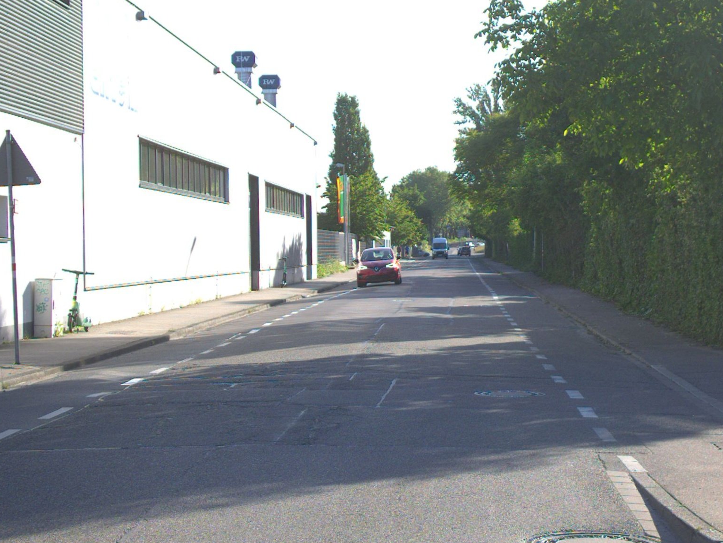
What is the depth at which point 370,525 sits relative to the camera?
9247mm

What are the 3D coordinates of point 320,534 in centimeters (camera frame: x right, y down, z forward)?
(-23, 145, 896)

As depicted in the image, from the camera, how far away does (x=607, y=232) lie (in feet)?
170

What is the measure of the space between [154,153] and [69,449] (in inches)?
1016

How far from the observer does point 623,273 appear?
1800 inches

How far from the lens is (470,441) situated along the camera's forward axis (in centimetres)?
1340

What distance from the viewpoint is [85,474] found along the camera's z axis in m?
11.5

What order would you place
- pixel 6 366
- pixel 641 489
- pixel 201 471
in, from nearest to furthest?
pixel 641 489, pixel 201 471, pixel 6 366

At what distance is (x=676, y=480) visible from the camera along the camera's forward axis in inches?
441

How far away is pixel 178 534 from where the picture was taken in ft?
29.4

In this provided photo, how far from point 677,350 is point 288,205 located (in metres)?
43.4

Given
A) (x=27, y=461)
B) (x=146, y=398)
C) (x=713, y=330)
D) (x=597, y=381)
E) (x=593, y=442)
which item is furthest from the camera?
(x=713, y=330)

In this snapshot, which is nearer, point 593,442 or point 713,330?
point 593,442

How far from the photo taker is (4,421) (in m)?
15.7

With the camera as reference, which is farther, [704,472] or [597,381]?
[597,381]

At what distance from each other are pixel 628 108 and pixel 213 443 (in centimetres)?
1324

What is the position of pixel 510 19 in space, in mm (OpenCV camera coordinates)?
(2380, -4001, 25786)

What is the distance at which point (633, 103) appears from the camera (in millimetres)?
24654

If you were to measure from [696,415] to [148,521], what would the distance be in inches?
316

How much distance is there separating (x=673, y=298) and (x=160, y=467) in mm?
23869

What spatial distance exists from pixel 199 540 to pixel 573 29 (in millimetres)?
18393

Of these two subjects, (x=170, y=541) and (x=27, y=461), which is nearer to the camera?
(x=170, y=541)

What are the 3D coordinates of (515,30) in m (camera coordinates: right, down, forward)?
(2.43, -3.78, 25.53)
